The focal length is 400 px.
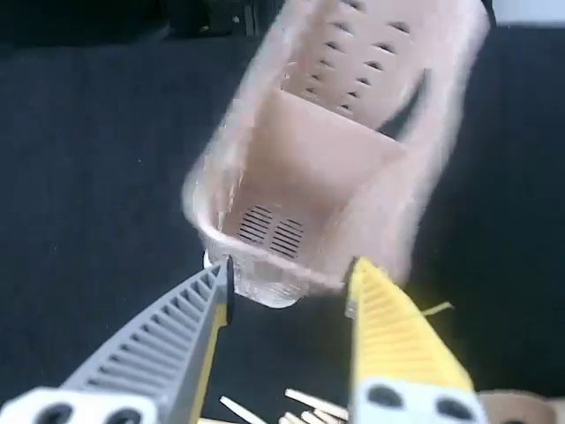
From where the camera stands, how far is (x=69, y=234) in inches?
11.31

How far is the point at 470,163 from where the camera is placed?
312 millimetres

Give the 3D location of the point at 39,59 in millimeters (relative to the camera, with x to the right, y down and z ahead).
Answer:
(-192, -121, 317)

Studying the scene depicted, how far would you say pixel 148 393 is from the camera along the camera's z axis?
0.08 metres

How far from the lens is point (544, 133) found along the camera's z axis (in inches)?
12.47

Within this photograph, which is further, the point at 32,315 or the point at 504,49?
the point at 504,49

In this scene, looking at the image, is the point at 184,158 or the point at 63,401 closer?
the point at 63,401

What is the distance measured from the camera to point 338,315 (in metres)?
0.28

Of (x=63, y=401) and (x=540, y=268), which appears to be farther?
(x=540, y=268)

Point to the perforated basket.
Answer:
(353, 132)

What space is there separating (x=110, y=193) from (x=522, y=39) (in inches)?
13.87

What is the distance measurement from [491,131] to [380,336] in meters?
0.28

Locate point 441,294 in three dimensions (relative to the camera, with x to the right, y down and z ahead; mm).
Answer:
(118, 60, 293)

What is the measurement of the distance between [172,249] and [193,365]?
204 millimetres

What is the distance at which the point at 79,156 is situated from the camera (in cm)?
30.0

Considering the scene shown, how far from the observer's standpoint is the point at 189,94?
31.2 centimetres

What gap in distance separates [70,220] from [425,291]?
263mm

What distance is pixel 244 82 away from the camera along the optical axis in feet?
1.03
